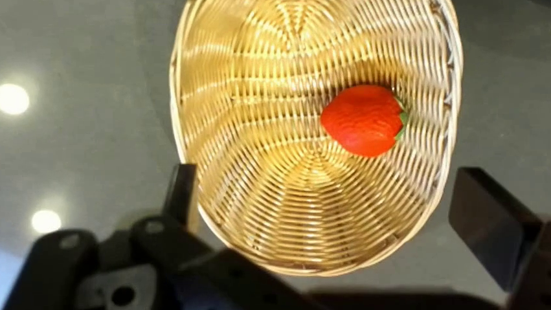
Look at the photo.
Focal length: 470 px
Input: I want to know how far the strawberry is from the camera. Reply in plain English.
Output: Estimated at 280mm.
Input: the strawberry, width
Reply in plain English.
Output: Approximately 45mm.
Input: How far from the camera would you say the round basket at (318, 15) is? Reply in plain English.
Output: About 288mm.
